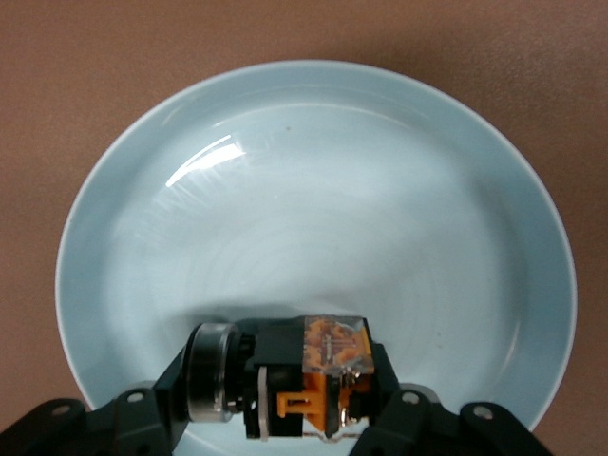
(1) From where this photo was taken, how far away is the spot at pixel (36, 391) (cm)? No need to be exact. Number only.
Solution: 17
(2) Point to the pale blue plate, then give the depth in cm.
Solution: (313, 181), 13 centimeters
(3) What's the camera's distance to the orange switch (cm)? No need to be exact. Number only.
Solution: 12
